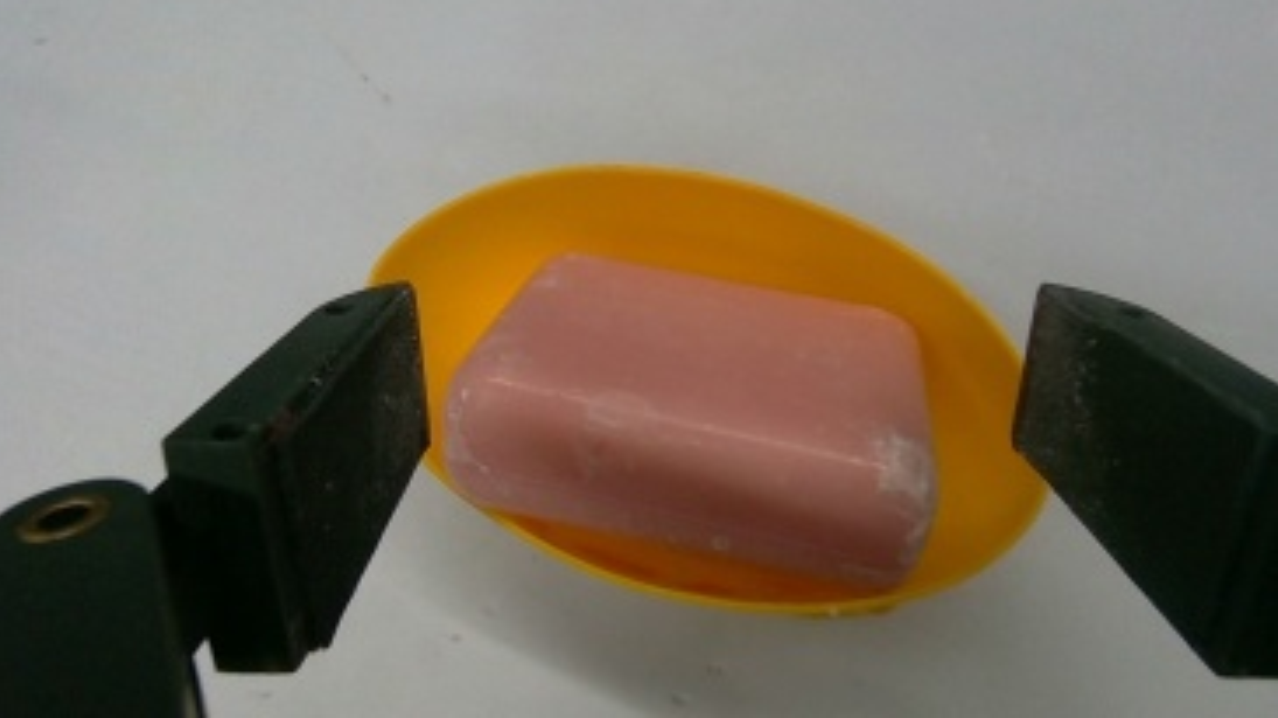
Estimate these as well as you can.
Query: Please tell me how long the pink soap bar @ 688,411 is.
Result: 2.9 inches
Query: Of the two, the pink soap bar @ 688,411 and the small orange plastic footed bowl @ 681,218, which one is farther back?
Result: The small orange plastic footed bowl
